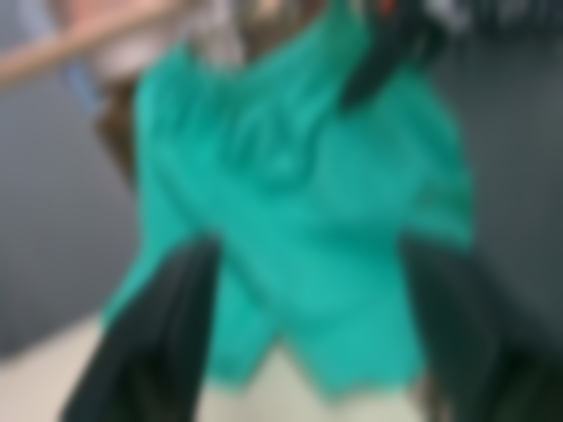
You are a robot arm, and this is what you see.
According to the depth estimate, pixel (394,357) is 27.3 cm from the camera.
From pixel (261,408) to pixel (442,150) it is 25.9 cm.
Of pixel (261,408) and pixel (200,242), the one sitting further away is pixel (261,408).
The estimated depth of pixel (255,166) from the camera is 33.8 cm.
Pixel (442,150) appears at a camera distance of 28.9 cm.
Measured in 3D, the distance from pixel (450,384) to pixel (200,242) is 6.8 cm.
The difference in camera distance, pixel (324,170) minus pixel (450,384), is 24.2 cm.
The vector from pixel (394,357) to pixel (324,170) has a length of 16.7 cm.
